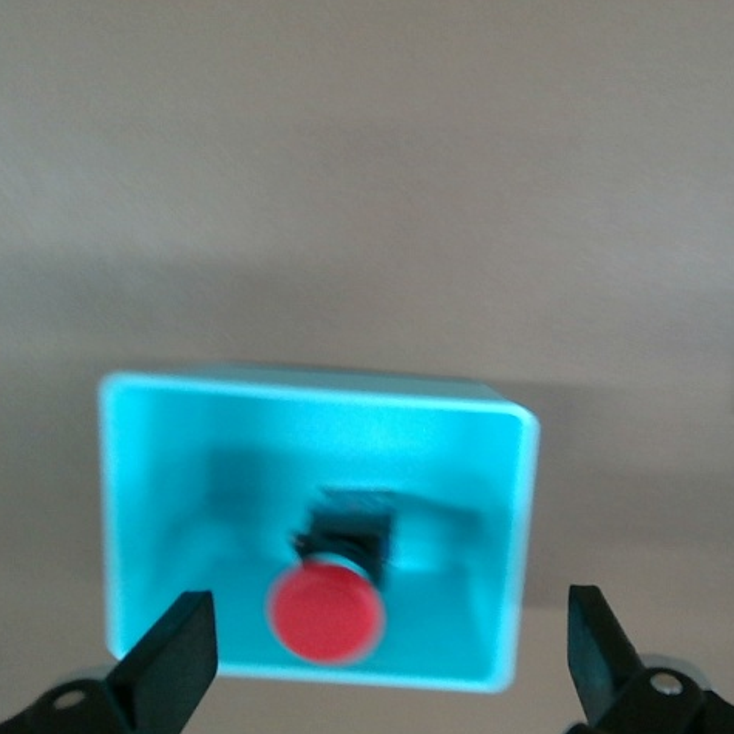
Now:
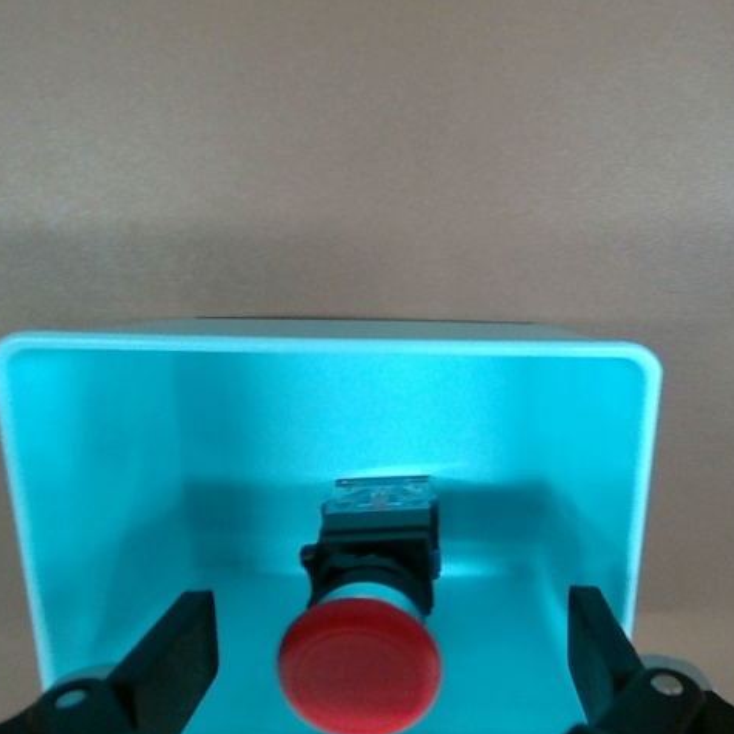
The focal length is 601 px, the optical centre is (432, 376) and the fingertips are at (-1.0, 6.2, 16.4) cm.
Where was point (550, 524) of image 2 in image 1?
[477, 533]
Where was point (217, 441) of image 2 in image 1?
[239, 456]
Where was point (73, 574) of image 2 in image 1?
[136, 544]
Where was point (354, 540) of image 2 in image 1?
[331, 530]
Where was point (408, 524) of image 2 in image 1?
[371, 524]
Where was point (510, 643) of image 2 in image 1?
[441, 617]
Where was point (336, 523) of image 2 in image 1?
[320, 519]
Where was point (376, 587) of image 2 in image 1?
[342, 561]
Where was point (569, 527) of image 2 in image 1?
[486, 536]
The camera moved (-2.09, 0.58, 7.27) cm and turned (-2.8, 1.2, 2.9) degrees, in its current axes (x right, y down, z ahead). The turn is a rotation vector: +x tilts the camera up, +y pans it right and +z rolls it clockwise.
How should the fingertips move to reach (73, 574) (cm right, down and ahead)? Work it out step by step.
In image 1: (136, 544)
Lens distortion: small
Without the rotation = (136, 544) rotated by (2.8, -1.2, -2.9) degrees = (132, 529)
Parallax in x = 132 - 73 = 59 px
Pixels from centre = 132 - 432 = -300 px
Depth = (focal length * move right - pixels from centre * move ahead) / parallax = (601 * (-2.09) - (-300) * 7.27) / 59 = (-1256.09 - (-2181)) / 59 = 924.91 / 59 = 15.7 cm
Right of the camera = (x - centre x) * depth / focal length = (73 - 432) * 15.7 / 601 = -9.4 cm
Down from the camera = (y - centre y) * depth / focal length = (574 - 376) * 15.7 / 601 = 5.2 cm
Offset = (right, down, depth) - fingertips = (-9.4, 5.2, 15.7) - (-1.0, 6.2, 16.4) = (-8.4, -1.0, -0.7) cm
Between the fingers? no
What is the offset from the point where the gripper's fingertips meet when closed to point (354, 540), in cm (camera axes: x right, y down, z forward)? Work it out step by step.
In image 1: (331, 530)
Lens distortion: small
Without the rotation = (331, 530) rotated by (2.8, -1.2, -2.9) degrees = (326, 505)
Parallax in y = 505 - 540 = -35 px
Pixels from centre = 505 - 376 = 129 px
Depth = (focal length * move down - pixels from centre * move ahead) / parallax = (601 * 0.58 - 129 * 7.27) / (-35) = (348.58 - 937.83) / (-35) = -589.25 / (-35) = 16.8 cm
Right of the camera = (x - centre x) * depth / focal length = (354 - 432) * 16.8 / 601 = -2.2 cm
Down from the camera = (y - centre y) * depth / focal length = (540 - 376) * 16.8 / 601 = 4.6 cm
Offset = (right, down, depth) - fingertips = (-2.2, 4.6, 16.8) - (-1.0, 6.2, 16.4) = (-1.2, -1.6, 0.4) cm
Between the fingers? maybe
